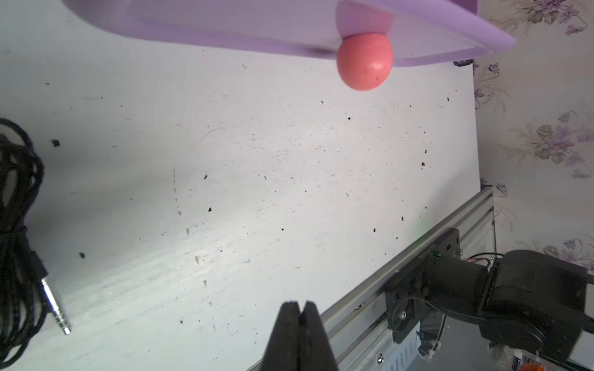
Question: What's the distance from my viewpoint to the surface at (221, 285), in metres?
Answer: 0.190

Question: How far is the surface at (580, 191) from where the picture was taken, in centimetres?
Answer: 48.4

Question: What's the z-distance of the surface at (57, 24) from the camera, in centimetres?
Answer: 12.4

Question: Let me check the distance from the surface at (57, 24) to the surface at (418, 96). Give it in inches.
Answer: 14.3

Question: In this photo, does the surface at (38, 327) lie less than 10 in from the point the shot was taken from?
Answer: Yes.

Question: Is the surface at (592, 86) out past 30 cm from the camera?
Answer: Yes.

